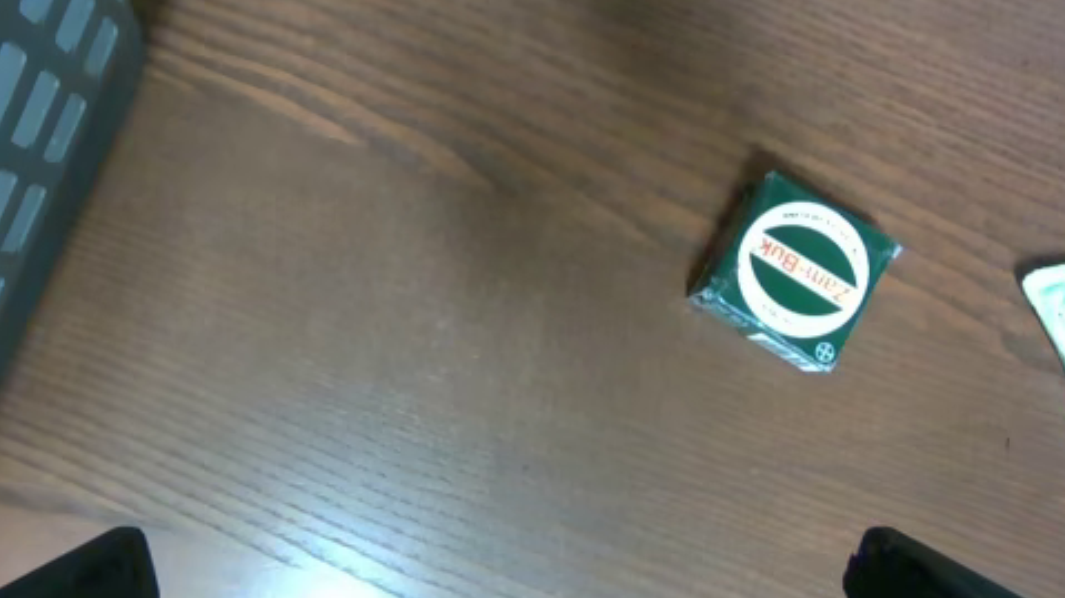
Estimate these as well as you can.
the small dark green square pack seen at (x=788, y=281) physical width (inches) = 2.5
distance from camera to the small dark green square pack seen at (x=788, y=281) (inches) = 11.7
